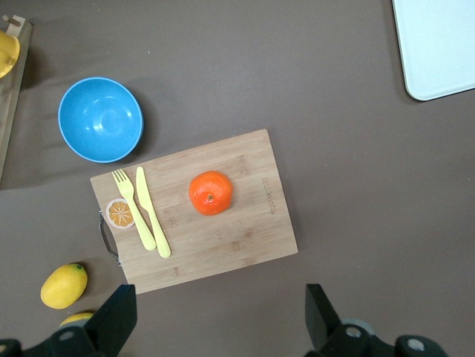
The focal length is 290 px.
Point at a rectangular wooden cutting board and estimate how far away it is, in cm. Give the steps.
Location: (251, 233)
Opposite edges: (113, 235), (282, 190)
Size in pixels = √((282 - 113)² + (235 - 190)²) = 175 px
Actual size ≈ 32.3 cm
Depth = focal length × actual size / size in pixels = 290 × 32.3 / 175 = 53.5 cm
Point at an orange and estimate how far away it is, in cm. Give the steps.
Location: (210, 193)
Opposite edges: (191, 202), (231, 183)
Size in pixels = √((231 - 191)² + (202 - 183)²) = 44 px
Actual size ≈ 7.3 cm
Depth = focal length × actual size / size in pixels = 290 × 7.3 / 44 = 48.1 cm
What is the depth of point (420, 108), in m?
0.51
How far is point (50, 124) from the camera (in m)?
0.52
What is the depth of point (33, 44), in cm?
49.3
